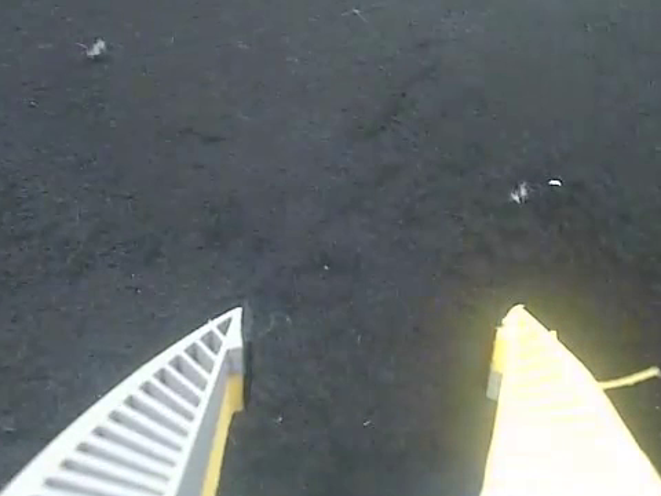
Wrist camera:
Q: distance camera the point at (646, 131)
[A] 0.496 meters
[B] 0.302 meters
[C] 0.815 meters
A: [B]
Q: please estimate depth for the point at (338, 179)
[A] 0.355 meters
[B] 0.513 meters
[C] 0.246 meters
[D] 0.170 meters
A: [C]
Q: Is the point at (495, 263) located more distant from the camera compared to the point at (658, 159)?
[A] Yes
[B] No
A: [B]
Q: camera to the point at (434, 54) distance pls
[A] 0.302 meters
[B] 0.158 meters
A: [A]
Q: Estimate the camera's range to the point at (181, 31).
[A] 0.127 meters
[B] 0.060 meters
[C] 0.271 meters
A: [C]
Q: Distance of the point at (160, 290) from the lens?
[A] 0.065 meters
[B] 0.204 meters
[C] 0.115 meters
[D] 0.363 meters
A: [B]
